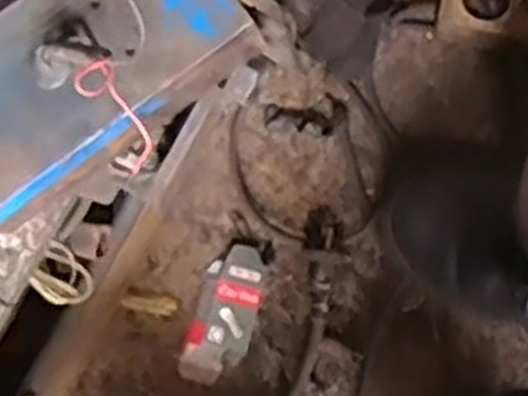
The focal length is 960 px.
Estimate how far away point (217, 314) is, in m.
0.769
